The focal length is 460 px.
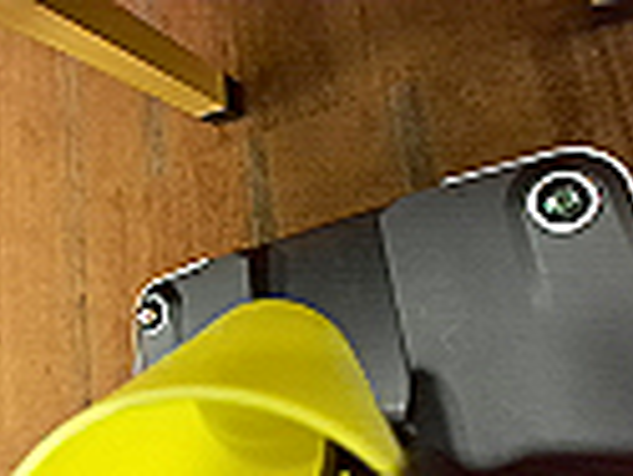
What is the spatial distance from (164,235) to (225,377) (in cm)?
100.6

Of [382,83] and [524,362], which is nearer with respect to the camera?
[524,362]

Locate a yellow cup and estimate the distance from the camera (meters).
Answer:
[220, 392], 0.098 meters

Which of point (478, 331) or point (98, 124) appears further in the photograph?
point (98, 124)

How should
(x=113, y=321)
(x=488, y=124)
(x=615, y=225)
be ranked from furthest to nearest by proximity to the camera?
1. (x=113, y=321)
2. (x=488, y=124)
3. (x=615, y=225)

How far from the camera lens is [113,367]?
1.101m

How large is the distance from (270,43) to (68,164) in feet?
2.364

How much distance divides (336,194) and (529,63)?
366 mm

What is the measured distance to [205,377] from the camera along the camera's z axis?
105 millimetres

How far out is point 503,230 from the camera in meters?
0.443

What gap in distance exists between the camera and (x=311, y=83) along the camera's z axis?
0.887m

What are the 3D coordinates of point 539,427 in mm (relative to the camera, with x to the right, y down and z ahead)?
(192, 164, 404)

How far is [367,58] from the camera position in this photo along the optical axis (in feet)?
2.742

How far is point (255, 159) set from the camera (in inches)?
36.90

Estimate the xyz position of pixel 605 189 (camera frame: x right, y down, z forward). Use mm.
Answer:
(247, -42, 404)

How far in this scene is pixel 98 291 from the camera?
1157 millimetres

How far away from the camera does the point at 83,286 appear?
1190mm

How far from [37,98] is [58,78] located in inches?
4.39
